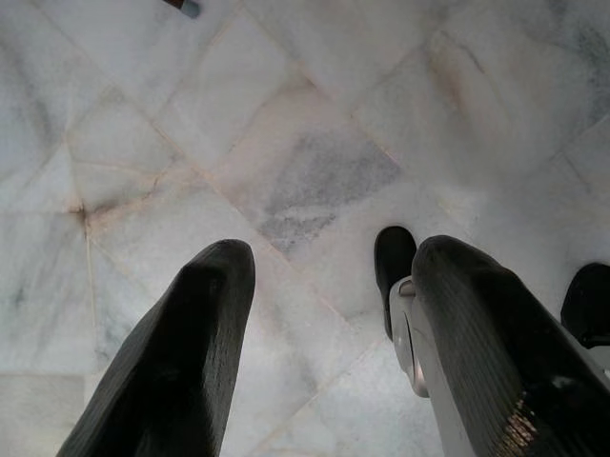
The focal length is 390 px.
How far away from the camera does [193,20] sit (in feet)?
2.269

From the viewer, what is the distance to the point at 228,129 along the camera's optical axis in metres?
0.688

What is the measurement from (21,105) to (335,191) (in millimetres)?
643

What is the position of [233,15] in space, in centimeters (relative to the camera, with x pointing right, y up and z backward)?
(-13.0, 37.6, -68.0)

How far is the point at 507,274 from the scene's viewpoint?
0.074 metres

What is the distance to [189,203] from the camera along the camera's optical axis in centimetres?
70.5

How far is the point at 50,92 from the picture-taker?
2.448 ft

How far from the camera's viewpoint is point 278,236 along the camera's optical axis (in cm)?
68.1

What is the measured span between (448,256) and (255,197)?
61.5 cm

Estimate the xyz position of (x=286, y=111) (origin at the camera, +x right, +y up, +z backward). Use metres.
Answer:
(-0.037, 0.203, -0.671)

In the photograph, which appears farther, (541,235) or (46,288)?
(46,288)

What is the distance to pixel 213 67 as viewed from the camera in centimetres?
68.8

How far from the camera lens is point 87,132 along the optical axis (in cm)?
73.4

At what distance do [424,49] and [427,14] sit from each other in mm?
58

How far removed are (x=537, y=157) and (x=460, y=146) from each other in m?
0.120

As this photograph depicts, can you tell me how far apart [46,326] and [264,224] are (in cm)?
49.2

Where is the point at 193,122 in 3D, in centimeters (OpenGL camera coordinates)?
(-20.5, 19.2, -69.8)

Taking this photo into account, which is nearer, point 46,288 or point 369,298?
point 369,298

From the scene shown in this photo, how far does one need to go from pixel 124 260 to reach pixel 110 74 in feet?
1.149

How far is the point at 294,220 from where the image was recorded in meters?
0.676
